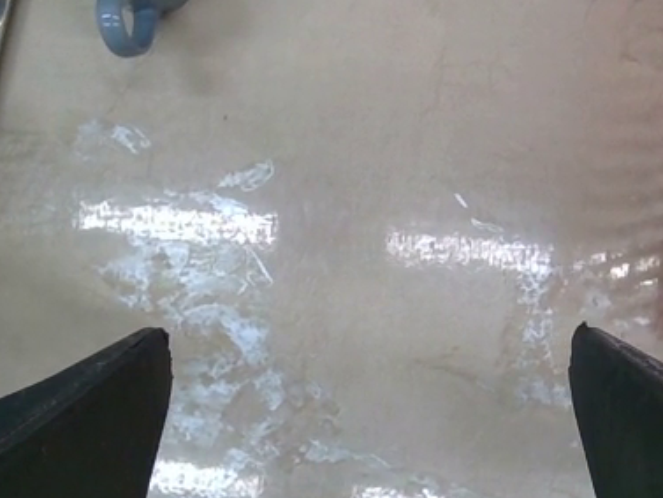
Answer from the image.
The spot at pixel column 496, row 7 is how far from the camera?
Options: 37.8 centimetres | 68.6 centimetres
37.8 centimetres
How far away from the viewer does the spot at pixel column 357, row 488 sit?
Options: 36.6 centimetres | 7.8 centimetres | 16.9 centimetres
36.6 centimetres
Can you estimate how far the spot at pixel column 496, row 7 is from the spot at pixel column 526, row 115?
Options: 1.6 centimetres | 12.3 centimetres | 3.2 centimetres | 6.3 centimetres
6.3 centimetres
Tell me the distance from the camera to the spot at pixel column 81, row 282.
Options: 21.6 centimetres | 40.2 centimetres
40.2 centimetres
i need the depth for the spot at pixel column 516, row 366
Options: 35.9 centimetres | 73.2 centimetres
35.9 centimetres
